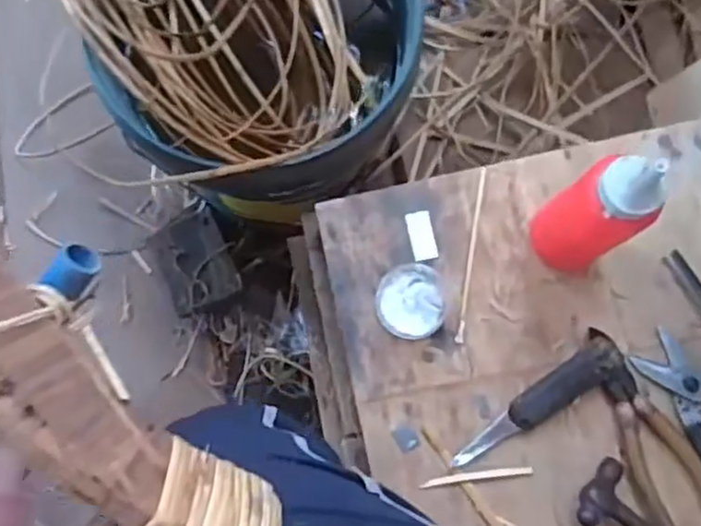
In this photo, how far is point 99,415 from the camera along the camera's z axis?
14.40 inches

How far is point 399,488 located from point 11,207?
66.4 cm

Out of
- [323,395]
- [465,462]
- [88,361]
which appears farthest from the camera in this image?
[323,395]

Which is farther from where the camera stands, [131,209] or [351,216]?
[131,209]

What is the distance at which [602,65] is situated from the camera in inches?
34.95

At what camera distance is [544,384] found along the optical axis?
0.531 m

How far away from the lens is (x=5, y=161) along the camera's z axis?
90.8cm

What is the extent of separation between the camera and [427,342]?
551mm

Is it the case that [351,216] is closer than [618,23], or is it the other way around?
[351,216]

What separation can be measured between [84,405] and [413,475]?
0.277m

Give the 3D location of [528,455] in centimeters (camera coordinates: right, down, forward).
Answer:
(13.7, 14.8, 54.0)

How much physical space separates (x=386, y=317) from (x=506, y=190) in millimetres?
143

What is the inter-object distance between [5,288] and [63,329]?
0.130ft

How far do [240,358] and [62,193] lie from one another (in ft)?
1.061

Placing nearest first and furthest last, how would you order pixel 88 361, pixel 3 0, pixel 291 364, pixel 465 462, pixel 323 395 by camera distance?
pixel 88 361
pixel 465 462
pixel 323 395
pixel 291 364
pixel 3 0

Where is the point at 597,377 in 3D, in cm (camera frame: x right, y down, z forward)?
(18.2, 8.5, 52.1)

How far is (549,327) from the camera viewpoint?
1.817 feet

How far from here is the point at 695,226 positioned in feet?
1.834

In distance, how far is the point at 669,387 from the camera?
53.3 cm

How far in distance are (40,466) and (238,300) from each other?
0.542 m

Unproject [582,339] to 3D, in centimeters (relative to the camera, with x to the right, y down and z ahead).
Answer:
(17.8, 5.9, 54.2)

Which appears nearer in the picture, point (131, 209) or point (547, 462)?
point (547, 462)

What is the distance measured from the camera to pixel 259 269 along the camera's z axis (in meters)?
0.876
